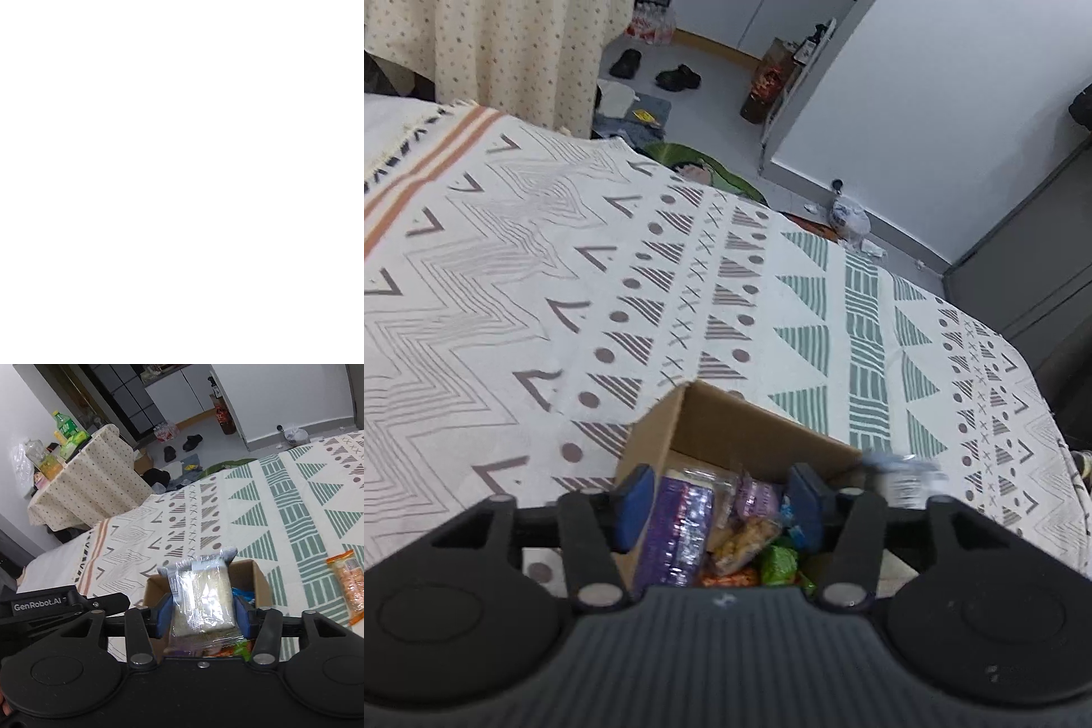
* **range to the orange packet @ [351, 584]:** 20 centimetres.
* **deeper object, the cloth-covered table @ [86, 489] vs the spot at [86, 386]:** The spot at [86, 386].
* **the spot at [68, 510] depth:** 80 centimetres.
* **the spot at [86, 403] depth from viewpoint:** 234 centimetres.
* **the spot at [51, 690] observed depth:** 4 centimetres.
